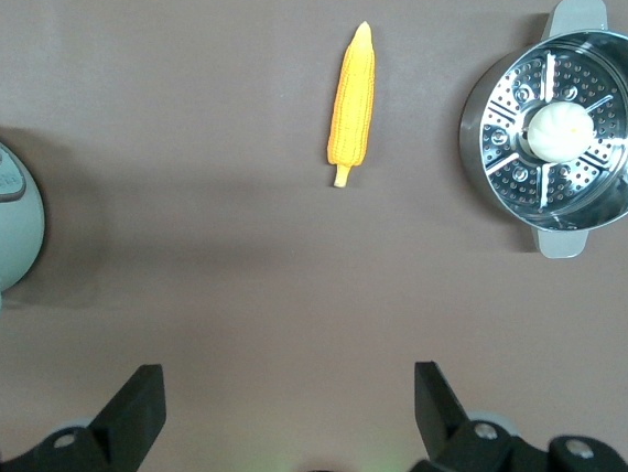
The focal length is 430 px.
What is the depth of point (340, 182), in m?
0.56
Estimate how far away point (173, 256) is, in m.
0.61
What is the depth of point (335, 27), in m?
0.55
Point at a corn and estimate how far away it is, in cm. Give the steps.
Position in the image: (346, 149)
Edge pixels: (341, 186), (366, 23)
Span in pixels = sqrt((366 - 341)^2 + (186 - 23)^2) = 165 px
Actual span ≈ 20.6 cm
Distance = focal length * actual span / span in pixels = 430 * 20.6 / 165 = 53.7 cm
